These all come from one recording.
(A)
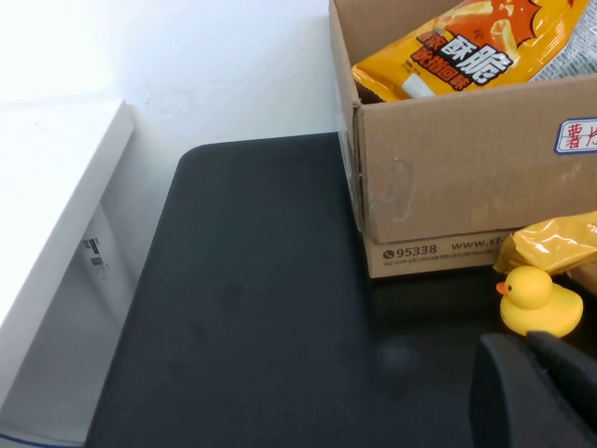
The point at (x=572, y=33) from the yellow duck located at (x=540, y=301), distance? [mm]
About 229 mm.

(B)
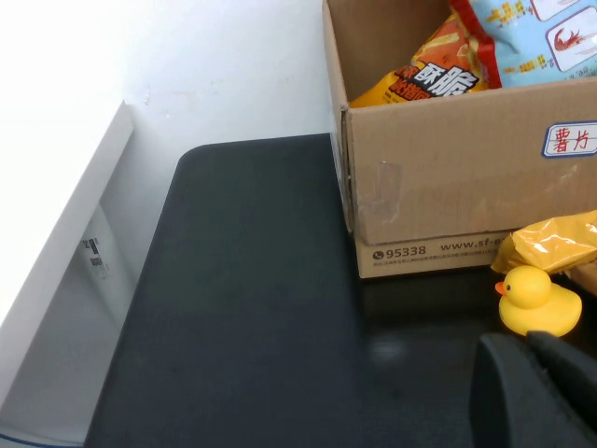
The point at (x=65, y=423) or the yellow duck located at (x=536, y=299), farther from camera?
The more distant is the point at (x=65, y=423).

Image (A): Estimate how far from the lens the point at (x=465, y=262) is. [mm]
Maybe 434 mm.

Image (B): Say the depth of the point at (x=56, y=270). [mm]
The camera is 481 mm from the point at (x=56, y=270).

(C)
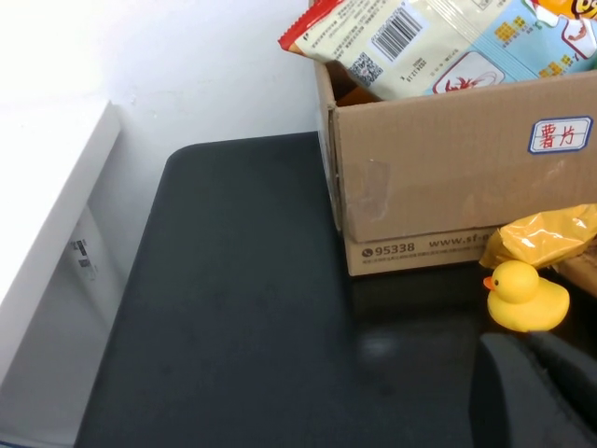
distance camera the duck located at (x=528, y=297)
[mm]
Roughly 381 mm.

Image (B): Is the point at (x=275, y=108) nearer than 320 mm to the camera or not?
Nope.

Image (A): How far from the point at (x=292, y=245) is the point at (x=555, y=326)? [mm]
roughly 213 mm

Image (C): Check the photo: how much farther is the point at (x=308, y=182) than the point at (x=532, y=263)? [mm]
176 mm farther.

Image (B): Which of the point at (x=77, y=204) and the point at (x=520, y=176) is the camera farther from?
It's the point at (x=77, y=204).

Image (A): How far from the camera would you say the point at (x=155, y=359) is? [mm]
Close to 404 mm.

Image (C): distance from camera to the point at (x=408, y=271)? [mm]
The camera is 444 mm from the point at (x=408, y=271).

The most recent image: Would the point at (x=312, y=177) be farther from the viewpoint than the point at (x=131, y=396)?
Yep.

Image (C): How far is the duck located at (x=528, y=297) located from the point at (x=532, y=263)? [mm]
approx 23 mm

